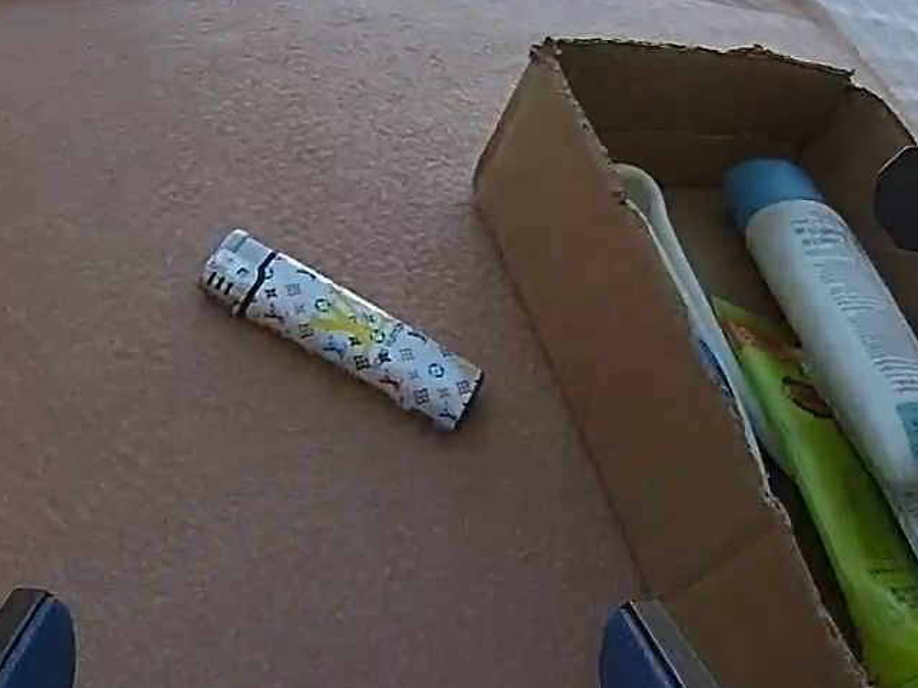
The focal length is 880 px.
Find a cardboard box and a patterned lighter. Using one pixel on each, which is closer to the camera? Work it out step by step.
Cardboard box: at (718, 549), depth ≈ 20.0 cm
Patterned lighter: at (273, 291), depth ≈ 24.4 cm
Compare the depths: 20.0 < 24.4
Closer: cardboard box
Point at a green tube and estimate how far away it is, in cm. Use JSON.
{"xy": [908, 652], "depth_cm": 19.3}
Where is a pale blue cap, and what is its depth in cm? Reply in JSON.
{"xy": [765, 180], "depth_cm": 29.3}
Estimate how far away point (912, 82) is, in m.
0.48
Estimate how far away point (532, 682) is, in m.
0.21
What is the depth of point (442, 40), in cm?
34.2
